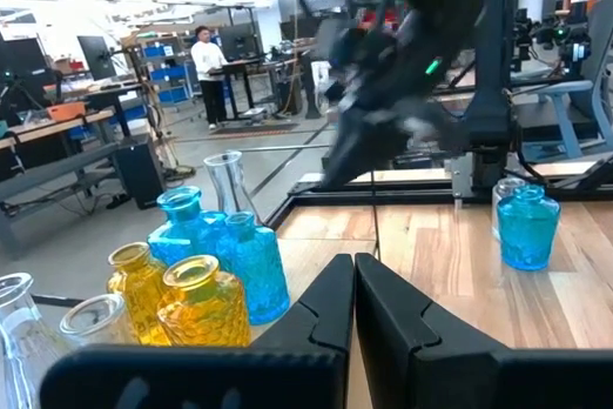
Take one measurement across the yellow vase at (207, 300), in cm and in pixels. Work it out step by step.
Actual size ~ 6.8 cm
Endpoints: (162, 300), (244, 300)
Size in pixels = 244 - 162 = 82 px
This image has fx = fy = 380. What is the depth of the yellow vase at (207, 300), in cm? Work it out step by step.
Depth = focal length * actual size / size in pixels = 380 * 6.8 / 82 = 31.5 cm
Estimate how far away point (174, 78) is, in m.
5.084
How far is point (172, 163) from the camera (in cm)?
394.9
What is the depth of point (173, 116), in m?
5.285
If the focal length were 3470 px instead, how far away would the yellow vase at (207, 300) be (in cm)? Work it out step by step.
Depth = focal length * actual size / size in pixels = 3470 * 6.8 / 82 = 287.8 cm
